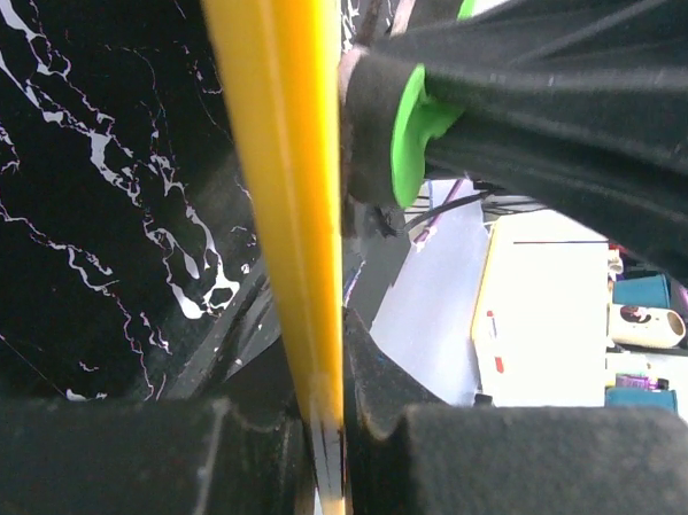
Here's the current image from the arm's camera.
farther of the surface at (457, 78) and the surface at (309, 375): The surface at (457, 78).
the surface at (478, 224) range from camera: 79.3 cm.
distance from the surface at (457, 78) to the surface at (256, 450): 9.0 cm.
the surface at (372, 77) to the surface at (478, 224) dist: 72.5 cm.
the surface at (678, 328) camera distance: 278.1 cm.
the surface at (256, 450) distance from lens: 4.4 cm.
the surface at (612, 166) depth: 10.1 cm.
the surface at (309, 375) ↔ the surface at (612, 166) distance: 7.6 cm.
